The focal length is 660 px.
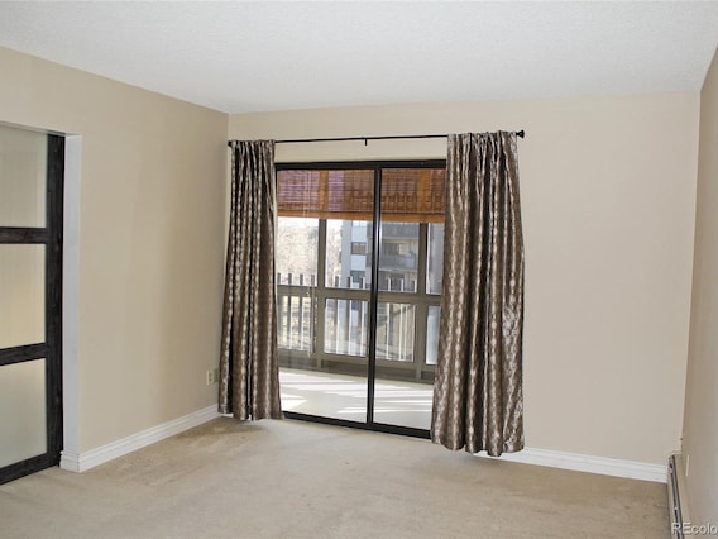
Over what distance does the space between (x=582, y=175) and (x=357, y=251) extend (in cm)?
168

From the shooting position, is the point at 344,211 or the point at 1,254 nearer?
the point at 1,254

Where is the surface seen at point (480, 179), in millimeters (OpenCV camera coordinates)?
(794, -588, 4337)

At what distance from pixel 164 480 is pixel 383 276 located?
2.05 meters

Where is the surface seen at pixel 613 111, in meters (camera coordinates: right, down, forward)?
(1.58, -0.98, 4.16)

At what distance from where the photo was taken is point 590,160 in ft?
13.8

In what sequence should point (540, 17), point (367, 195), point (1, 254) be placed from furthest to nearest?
point (367, 195) → point (1, 254) → point (540, 17)

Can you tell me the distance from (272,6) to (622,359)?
297 cm

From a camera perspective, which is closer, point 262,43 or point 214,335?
point 262,43

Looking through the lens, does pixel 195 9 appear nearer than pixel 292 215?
Yes

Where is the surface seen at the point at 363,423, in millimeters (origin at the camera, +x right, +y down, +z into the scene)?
(33, 1156, 5001)

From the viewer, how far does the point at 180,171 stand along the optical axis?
186 inches

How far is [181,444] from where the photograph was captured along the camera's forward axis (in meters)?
4.54

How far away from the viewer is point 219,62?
3635 millimetres

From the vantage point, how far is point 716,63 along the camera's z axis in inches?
125

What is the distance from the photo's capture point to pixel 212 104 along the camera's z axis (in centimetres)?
482

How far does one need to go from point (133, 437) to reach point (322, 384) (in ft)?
4.82

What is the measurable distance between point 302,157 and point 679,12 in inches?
115

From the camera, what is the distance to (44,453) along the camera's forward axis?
3.97 metres

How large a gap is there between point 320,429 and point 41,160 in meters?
2.66

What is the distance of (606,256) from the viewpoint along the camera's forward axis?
4.20 meters

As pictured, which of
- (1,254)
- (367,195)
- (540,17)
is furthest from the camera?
(367,195)

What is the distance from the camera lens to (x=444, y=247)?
4.48 meters
